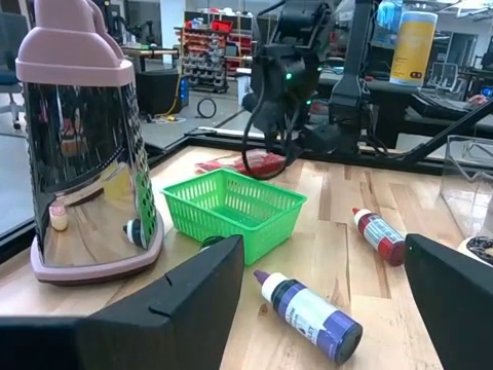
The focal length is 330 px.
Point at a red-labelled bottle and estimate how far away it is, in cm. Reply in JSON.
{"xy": [386, 239], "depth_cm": 39.7}
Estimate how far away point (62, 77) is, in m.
0.26
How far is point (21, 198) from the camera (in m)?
2.12
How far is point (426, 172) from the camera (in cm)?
73.0
